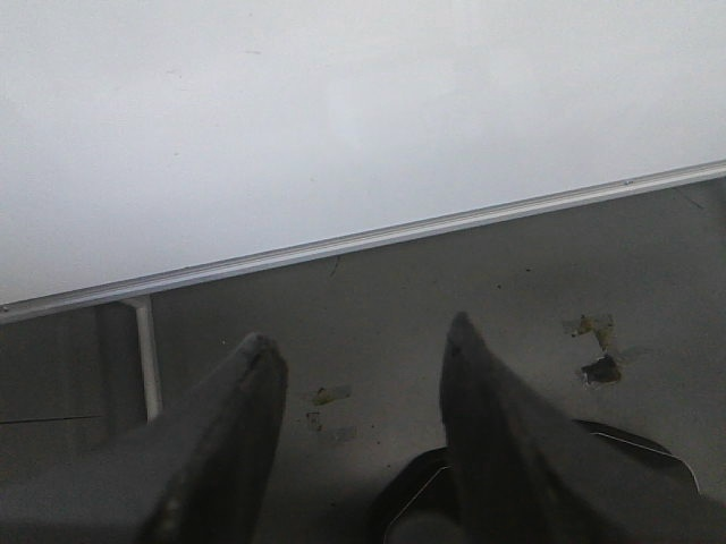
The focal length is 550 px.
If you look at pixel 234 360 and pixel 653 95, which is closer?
pixel 234 360

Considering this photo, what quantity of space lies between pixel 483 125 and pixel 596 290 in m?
0.830

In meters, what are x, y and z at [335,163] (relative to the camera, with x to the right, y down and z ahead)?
(-0.019, -0.056, 0.376)

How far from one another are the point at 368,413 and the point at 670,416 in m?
0.559

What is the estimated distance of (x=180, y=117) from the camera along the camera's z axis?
0.332m

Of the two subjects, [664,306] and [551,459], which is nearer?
[551,459]

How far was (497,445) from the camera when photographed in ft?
0.272

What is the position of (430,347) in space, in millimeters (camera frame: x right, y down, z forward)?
(128, 194, 1071)

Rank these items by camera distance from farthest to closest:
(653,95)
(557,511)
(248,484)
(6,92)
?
(653,95) > (6,92) > (248,484) > (557,511)

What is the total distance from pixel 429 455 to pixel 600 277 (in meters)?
0.481

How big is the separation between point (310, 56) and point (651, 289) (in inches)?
39.30

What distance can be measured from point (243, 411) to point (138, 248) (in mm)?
338

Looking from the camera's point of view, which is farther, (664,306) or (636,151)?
(664,306)

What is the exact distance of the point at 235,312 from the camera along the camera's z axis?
109.1cm

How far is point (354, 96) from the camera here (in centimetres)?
34.4

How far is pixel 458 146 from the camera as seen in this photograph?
386 mm

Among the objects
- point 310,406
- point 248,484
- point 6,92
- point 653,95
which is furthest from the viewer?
point 310,406

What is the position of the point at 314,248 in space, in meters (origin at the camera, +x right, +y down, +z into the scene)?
(-0.038, 0.002, 0.426)

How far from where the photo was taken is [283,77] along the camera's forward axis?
32.7 cm

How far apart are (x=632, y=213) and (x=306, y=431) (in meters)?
0.778

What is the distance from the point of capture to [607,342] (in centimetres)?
107.1

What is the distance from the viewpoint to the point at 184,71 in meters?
0.313

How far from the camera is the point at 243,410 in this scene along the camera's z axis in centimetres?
8.8
